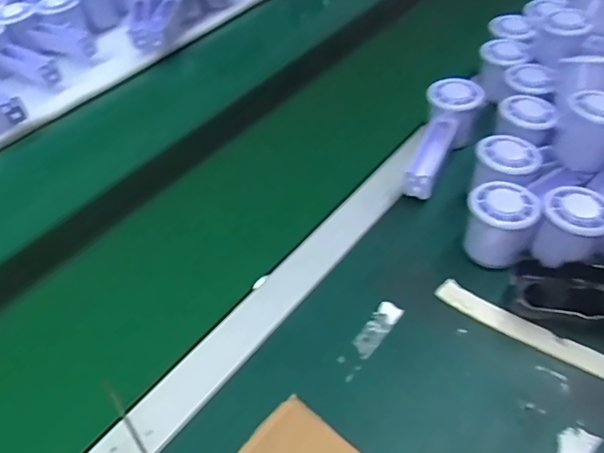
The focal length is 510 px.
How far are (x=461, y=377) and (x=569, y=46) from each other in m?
0.391

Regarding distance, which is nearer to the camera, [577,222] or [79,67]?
[577,222]

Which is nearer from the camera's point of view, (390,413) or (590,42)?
(390,413)

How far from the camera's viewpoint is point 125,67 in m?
0.738

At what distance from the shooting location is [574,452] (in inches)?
13.24

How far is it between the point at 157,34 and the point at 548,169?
53.7 cm

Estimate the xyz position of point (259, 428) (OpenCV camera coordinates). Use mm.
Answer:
(-31, 148, 374)

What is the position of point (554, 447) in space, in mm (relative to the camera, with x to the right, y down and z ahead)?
(175, 153, 344)

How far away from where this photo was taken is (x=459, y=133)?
0.537m

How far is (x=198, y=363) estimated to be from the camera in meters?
0.397

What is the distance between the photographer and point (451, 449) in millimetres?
353

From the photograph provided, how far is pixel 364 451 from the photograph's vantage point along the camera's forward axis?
1.168 ft

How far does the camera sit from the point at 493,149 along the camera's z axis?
1.522 ft

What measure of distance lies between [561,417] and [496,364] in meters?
0.056

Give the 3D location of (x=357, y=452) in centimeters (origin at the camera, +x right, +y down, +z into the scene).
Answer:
(3.8, 15.6, 35.0)

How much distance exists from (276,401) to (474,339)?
16.5cm

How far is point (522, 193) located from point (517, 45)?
25.8 centimetres

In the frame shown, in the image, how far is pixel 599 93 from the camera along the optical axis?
46.6 cm

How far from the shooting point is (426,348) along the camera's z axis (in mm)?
407

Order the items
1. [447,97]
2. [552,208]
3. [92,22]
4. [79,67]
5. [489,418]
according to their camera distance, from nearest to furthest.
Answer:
[489,418] < [552,208] < [447,97] < [79,67] < [92,22]

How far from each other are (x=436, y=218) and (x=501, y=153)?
85mm

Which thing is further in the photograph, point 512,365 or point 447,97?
point 447,97

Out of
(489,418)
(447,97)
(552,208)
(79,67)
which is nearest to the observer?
(489,418)
